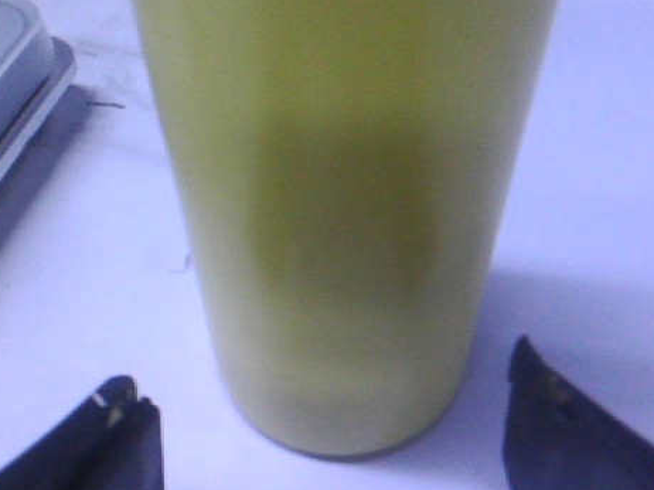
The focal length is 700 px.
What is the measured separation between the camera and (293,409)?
0.141 meters

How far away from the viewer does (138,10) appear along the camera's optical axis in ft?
0.278

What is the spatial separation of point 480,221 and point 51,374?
11.9cm

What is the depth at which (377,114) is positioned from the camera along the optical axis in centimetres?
8.2

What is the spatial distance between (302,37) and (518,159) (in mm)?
177

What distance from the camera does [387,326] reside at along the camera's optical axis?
0.119m

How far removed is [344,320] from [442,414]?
64mm

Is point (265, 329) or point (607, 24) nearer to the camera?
point (265, 329)

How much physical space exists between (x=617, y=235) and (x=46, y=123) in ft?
0.639

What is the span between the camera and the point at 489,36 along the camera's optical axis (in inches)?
3.20

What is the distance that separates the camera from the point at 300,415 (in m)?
0.142

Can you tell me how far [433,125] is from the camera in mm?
87

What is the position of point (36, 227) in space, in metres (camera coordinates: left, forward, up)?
(0.089, 0.212, 0.005)

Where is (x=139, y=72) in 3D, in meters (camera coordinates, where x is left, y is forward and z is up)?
(0.074, 0.273, 0.068)

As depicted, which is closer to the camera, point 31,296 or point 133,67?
point 31,296

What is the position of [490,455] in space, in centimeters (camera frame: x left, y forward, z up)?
(-3.7, 16.2, -4.8)

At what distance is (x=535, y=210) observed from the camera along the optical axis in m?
0.219

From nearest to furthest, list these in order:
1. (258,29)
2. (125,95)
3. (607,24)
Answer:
(258,29) → (125,95) → (607,24)

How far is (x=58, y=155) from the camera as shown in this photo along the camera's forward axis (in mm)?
236

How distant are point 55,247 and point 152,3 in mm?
144

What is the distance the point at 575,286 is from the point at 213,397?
0.104 metres

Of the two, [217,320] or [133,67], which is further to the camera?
[133,67]

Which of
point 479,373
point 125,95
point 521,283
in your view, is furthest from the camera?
point 125,95
